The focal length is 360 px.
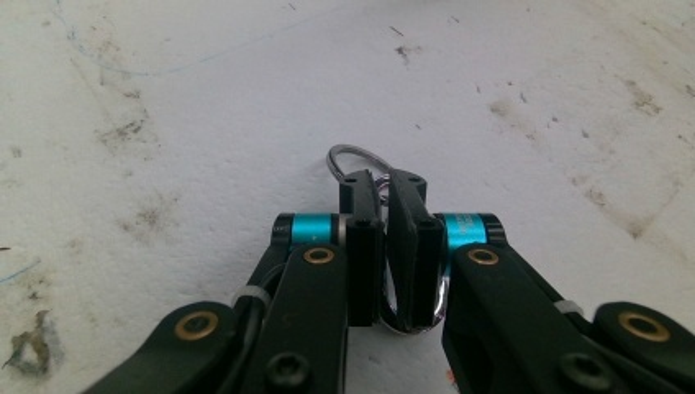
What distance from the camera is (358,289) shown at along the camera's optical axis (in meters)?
0.08

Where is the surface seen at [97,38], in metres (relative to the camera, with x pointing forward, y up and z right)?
(0.149, 0.067, -0.106)

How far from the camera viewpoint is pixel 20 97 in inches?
5.18

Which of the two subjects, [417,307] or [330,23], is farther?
[330,23]

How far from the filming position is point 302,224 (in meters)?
0.09

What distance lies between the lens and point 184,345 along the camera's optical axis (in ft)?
0.18

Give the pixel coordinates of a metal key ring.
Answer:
(353,156)

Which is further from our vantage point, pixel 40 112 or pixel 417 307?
pixel 40 112

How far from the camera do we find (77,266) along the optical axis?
0.346 ft

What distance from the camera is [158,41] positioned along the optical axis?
0.15 m

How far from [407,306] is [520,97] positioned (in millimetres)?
121

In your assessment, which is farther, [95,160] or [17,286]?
[95,160]

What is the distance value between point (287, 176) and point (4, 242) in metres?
0.09

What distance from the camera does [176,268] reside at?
108 millimetres

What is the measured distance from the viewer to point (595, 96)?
0.541 feet

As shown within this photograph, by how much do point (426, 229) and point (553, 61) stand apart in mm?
147

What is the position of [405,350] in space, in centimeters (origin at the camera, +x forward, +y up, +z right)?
(10.4, -4.5, 1.7)

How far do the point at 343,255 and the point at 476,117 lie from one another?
106mm
